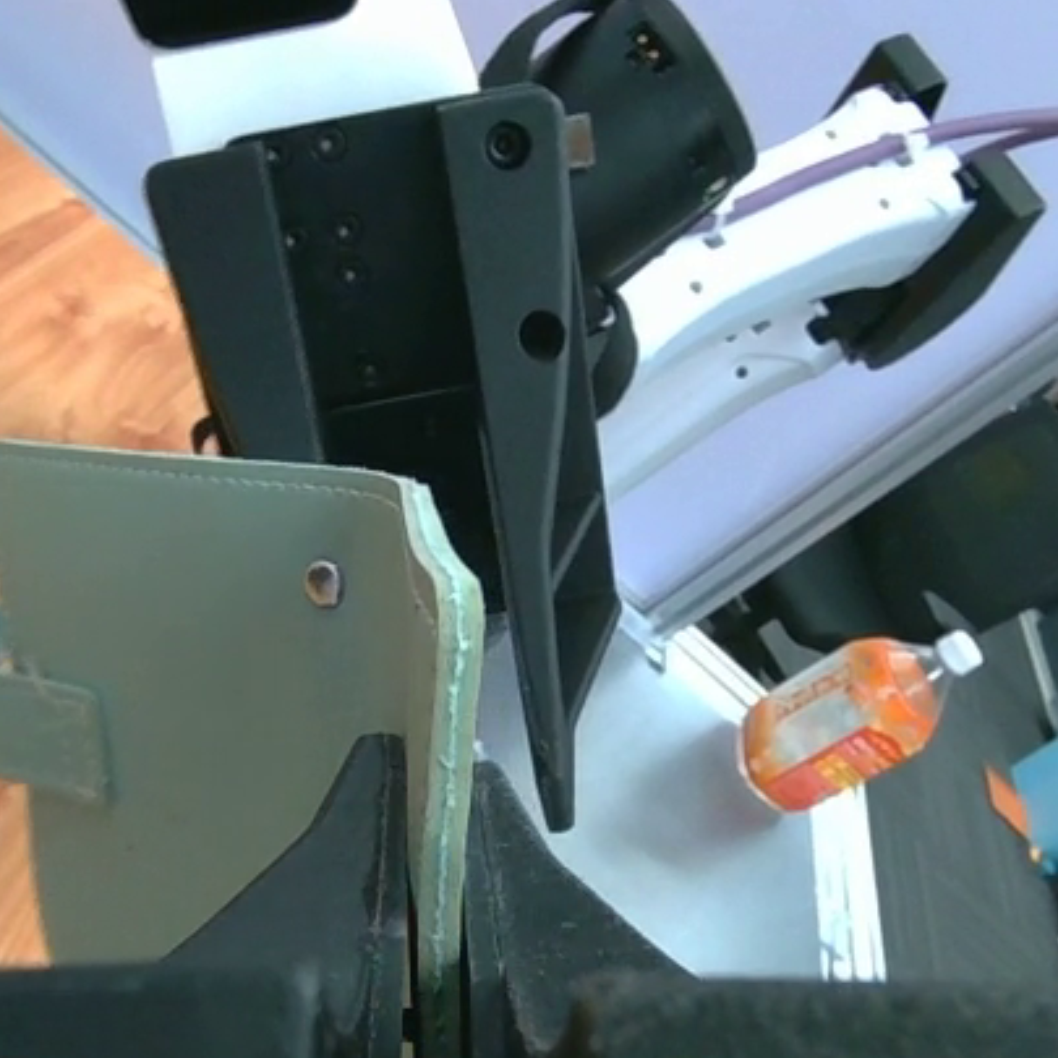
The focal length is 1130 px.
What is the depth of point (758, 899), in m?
0.864
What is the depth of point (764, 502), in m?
0.894
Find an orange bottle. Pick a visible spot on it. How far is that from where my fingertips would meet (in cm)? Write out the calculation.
Where the fingertips would meet: at (445, 768), depth ≈ 14.9 cm
Orange bottle: at (842, 722), depth ≈ 87.9 cm
Ahead = object depth - fingertip depth = 87.9 - 14.9 = 73.0 cm
Right of the fingertips ≈ 30.6 cm
Down from the fingertips ≈ 5.5 cm
Straight-line distance = √(ahead² + right² + down²) = √(73.0² + 30.6² + 5.5²) = 79.3 cm
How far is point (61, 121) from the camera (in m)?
0.834
